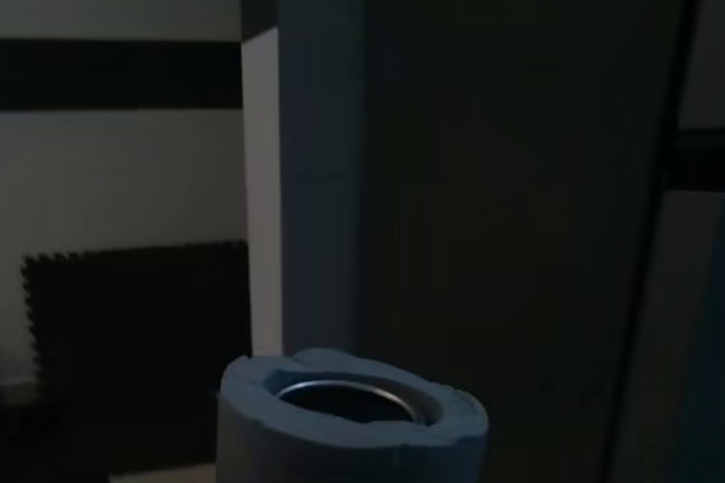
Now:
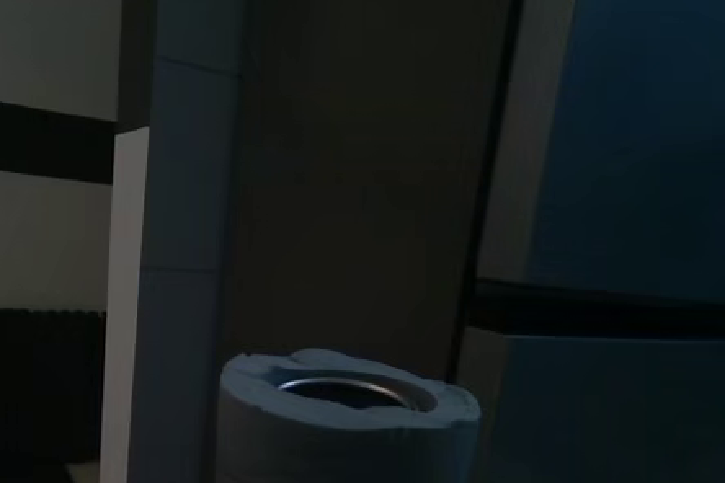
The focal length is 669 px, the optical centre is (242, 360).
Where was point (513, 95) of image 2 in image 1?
out of view
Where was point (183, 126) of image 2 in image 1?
[312, 23]
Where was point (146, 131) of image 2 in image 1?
[274, 34]
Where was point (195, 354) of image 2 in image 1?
[342, 266]
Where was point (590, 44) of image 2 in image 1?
out of view
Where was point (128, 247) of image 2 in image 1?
[265, 162]
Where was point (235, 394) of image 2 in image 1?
on the gripper
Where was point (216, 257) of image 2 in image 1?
[356, 161]
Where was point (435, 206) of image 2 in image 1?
[619, 56]
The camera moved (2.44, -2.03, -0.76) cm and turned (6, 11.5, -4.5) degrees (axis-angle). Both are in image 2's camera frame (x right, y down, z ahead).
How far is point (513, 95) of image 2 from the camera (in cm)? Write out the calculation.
In image 1: out of view, so can't triangulate
Estimated depth: about 51.3 cm
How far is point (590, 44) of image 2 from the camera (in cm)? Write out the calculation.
In image 1: out of view, so can't triangulate
Estimated depth: about 49.7 cm
